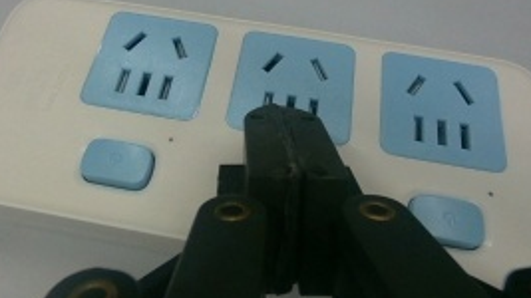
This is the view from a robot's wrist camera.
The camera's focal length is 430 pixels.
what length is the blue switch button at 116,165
Looks like 1.9 centimetres.

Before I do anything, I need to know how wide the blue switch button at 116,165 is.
1.1 centimetres or so.

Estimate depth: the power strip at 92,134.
About 11.6 centimetres.

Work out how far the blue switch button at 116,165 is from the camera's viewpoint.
Depth: 11.1 centimetres.

